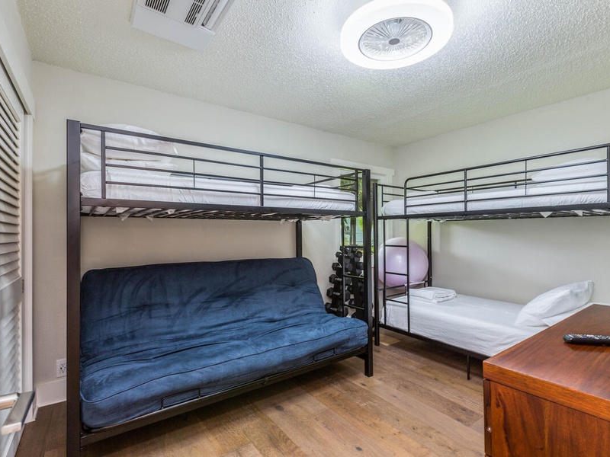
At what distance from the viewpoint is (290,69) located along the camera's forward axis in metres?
2.30

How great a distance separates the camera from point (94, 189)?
1.66m

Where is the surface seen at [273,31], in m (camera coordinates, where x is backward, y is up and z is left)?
(-1.88, 1.17, 0.19)

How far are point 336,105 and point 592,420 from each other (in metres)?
2.75

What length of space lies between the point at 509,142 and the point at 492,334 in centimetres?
197

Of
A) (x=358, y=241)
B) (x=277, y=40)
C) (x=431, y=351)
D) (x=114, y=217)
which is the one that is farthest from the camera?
(x=358, y=241)

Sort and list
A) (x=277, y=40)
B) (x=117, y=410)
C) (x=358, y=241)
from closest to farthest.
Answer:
1. (x=117, y=410)
2. (x=277, y=40)
3. (x=358, y=241)

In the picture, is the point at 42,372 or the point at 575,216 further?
the point at 575,216

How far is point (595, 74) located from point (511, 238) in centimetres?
151

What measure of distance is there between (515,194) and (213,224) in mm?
2445

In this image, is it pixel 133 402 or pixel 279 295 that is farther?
pixel 279 295

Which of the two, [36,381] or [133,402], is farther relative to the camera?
[36,381]

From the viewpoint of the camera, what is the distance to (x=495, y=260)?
10.7ft

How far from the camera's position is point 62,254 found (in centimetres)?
227

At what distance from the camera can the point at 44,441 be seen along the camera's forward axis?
1.84 meters

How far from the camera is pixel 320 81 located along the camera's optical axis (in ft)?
8.08

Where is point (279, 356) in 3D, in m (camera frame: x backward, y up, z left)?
(-2.05, -0.83, 0.16)

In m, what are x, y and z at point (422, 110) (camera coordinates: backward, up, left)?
(-2.99, 1.14, -1.14)

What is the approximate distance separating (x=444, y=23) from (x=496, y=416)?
1690 mm

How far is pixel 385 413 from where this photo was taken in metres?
2.02

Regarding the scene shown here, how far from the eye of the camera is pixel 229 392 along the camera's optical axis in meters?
1.92

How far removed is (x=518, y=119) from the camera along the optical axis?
10.0ft

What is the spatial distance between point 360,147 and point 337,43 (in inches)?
81.1
